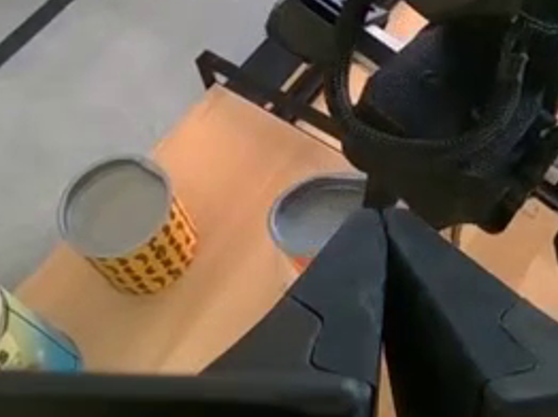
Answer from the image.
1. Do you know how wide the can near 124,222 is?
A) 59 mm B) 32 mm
A)
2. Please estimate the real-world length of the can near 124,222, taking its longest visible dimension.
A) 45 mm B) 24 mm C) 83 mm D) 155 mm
C)
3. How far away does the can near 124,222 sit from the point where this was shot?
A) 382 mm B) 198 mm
A)
